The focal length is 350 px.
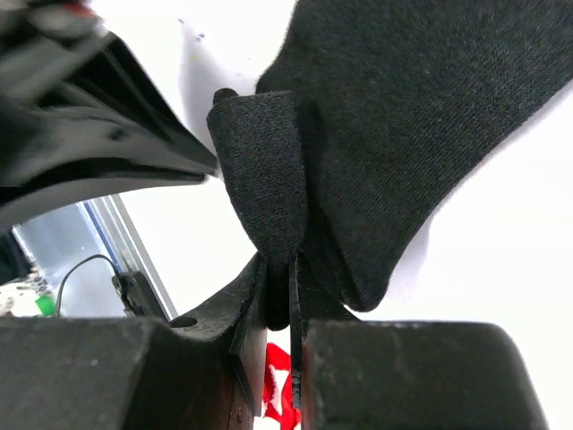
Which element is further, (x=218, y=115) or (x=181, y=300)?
(x=181, y=300)

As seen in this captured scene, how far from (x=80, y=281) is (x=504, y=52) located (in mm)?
578

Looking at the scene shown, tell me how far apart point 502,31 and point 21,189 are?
0.151 metres

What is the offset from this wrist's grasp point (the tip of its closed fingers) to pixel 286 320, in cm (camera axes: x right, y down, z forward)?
(0.3, 2.2, -1.5)

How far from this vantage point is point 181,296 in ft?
1.008

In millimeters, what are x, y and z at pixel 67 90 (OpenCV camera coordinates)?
(-72, -39, 111)

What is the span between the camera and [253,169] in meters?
0.124

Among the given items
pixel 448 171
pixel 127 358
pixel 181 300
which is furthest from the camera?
pixel 181 300

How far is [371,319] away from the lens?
0.179 metres

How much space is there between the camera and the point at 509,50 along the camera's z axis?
9.7cm

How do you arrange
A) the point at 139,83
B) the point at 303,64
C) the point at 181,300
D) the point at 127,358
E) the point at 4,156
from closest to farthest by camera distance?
1. the point at 127,358
2. the point at 4,156
3. the point at 303,64
4. the point at 139,83
5. the point at 181,300

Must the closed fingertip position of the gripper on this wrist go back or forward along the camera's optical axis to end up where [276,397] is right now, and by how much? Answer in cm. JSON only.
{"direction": "forward", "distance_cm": 10.0}

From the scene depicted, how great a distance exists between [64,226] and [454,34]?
487 millimetres

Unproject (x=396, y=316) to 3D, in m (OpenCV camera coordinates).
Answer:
(0.047, 0.048, 0.162)

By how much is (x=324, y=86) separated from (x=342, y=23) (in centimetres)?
2.3

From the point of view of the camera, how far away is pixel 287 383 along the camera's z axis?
0.762 ft

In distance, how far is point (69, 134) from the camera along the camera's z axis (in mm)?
106

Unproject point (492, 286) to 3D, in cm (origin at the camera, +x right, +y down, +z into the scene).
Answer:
(7.2, 2.7, 12.7)

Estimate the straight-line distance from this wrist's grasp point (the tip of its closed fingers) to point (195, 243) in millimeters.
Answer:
123

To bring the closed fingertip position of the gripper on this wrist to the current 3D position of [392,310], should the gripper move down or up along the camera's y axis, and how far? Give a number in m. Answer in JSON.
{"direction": "down", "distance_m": 0.026}

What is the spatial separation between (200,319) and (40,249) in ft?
2.223

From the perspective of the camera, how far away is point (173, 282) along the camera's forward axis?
0.306 meters

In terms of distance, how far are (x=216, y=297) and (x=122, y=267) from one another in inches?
12.61

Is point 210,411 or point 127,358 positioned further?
point 210,411

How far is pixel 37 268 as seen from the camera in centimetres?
70.0

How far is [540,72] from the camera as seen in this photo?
0.095 metres
